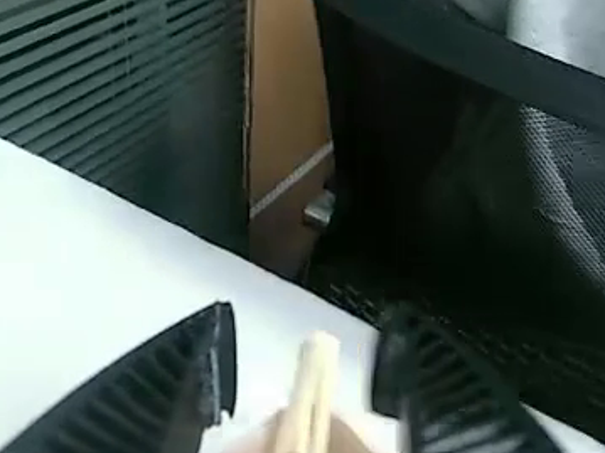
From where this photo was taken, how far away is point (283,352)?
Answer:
approximately 460 mm
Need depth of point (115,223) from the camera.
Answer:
approximately 534 mm
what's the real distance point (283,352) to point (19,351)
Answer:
approximately 158 mm
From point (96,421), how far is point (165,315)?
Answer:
approximately 380 mm
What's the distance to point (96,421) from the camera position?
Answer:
approximately 102 mm
